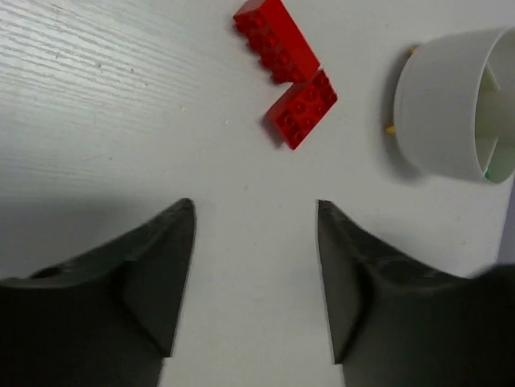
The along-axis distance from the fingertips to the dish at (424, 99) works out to 179 mm.
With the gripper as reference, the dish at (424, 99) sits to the right.
